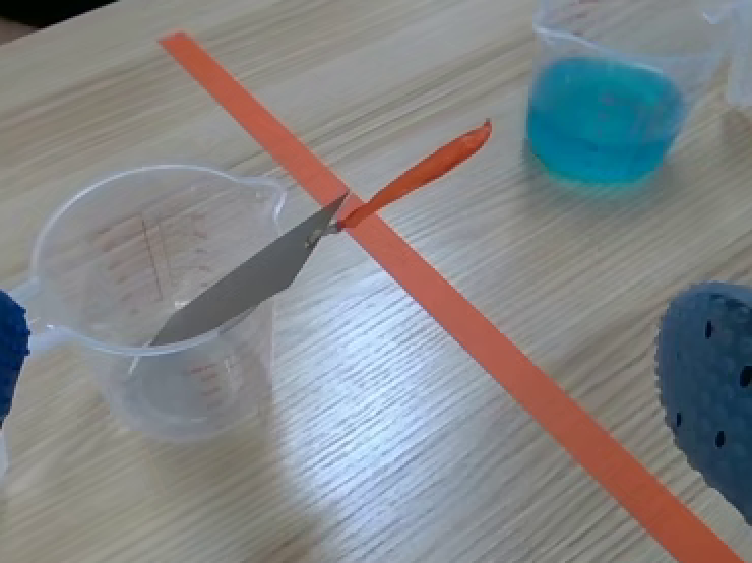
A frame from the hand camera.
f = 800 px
The width across the liquid at pixel [604, 120] works out to 7.4 cm.
